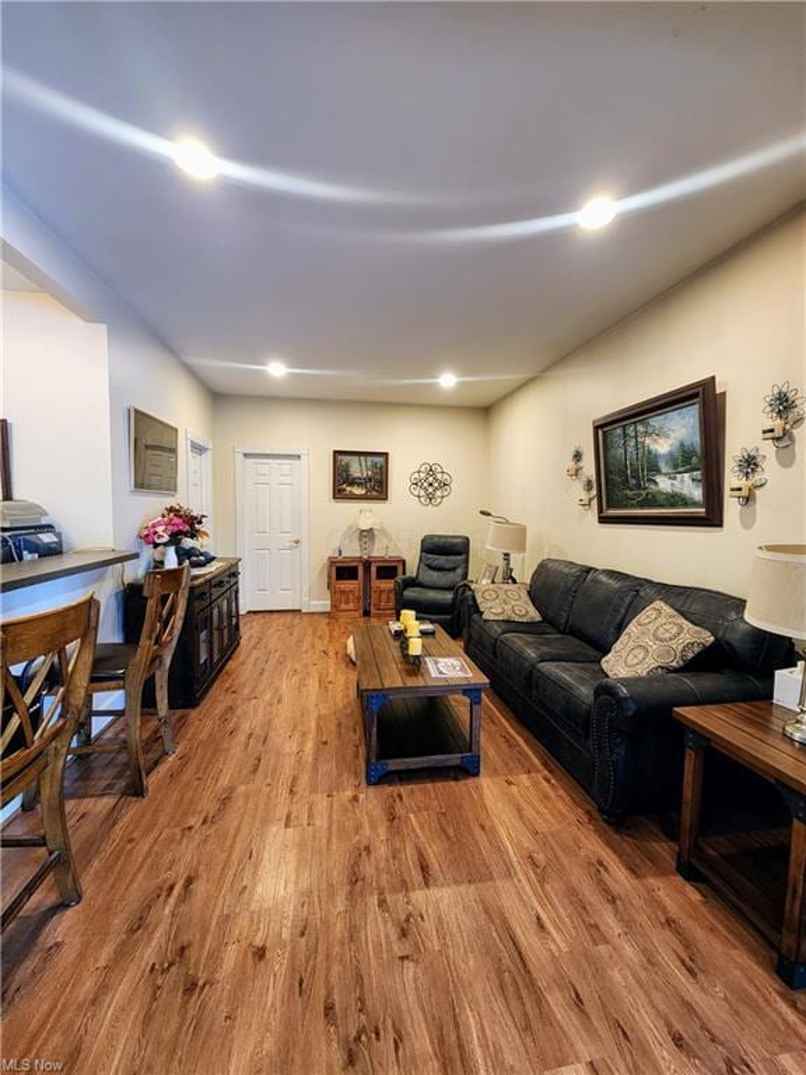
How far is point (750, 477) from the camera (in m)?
2.16
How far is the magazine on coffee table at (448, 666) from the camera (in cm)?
231.4
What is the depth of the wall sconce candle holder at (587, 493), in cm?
351.2
